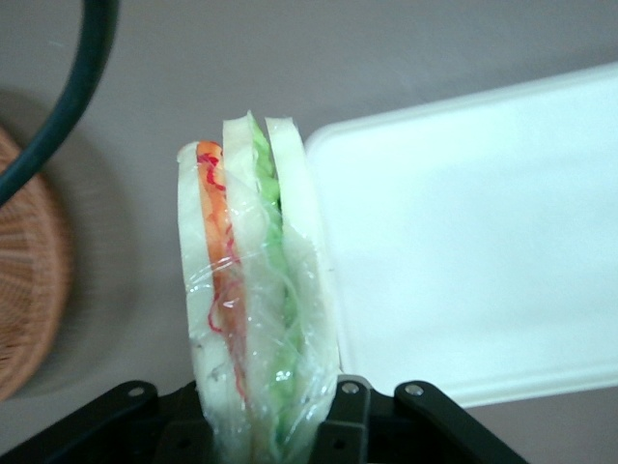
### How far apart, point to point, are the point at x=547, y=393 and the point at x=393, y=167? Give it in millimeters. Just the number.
247

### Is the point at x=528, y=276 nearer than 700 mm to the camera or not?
yes

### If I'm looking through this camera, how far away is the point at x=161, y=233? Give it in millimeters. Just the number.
338

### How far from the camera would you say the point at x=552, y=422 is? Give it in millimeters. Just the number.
343

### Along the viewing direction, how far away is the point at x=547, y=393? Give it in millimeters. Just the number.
337

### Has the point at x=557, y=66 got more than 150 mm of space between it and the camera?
yes

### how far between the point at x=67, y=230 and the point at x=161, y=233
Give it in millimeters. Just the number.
84

